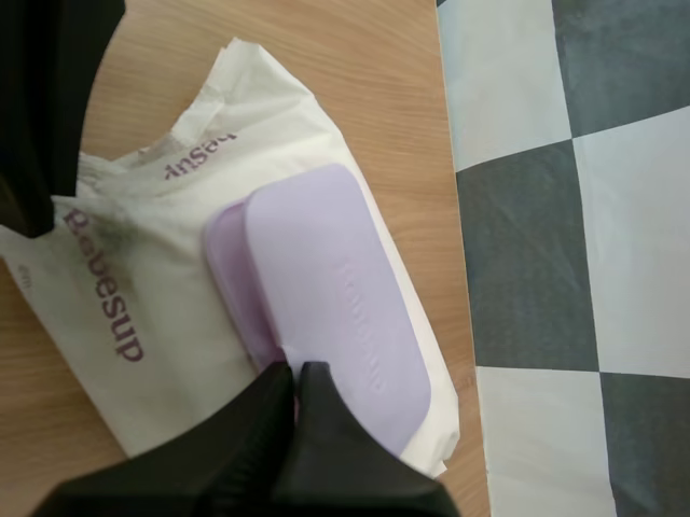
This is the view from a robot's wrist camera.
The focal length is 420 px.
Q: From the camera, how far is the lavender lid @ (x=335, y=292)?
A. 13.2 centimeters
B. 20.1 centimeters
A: A. 13.2 centimeters
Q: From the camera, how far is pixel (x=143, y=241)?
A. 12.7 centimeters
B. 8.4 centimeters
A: A. 12.7 centimeters
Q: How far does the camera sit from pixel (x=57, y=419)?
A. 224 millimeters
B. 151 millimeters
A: B. 151 millimeters
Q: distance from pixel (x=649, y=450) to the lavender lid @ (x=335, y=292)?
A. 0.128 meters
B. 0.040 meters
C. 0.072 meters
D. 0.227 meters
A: D. 0.227 meters
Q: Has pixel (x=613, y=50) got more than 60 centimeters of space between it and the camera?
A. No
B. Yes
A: A. No
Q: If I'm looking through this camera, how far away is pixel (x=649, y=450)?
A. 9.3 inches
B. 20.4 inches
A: A. 9.3 inches
